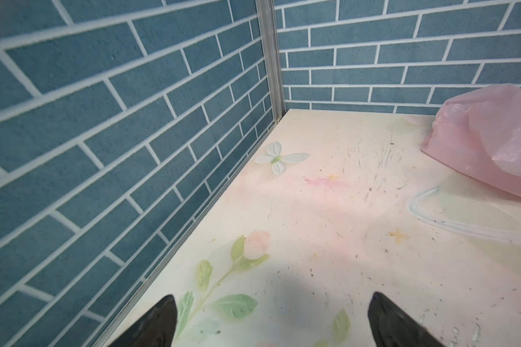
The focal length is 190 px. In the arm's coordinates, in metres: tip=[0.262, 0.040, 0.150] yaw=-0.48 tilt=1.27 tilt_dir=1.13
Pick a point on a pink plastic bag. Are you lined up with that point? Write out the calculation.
Pink plastic bag: pixel (492, 137)
Spot straight below the gripper: below the picture
Offset right in the picture ≈ 0.307 m
Offset up in the picture ≈ 0.208 m
Picture right, in the arm's axes = (cos(yaw), sin(yaw)) = (cos(-0.48), sin(-0.48)) = (0.887, -0.462)
Picture up, in the arm's axes = (-sin(yaw), cos(yaw)) = (0.462, 0.887)
Move = offset right × picture right + offset up × picture up = 0.307 × (0.887, -0.462) + 0.208 × (0.462, 0.887) = (0.368, 0.043) m
Goal = tip + move = (0.262, 0.040) + (0.368, 0.043) = (0.630, 0.083) m
Length of the move = √(0.368² + 0.043²) = 0.371 m
Lined up (within 0.02 m)? 0.371 ≥ 0.02, so no
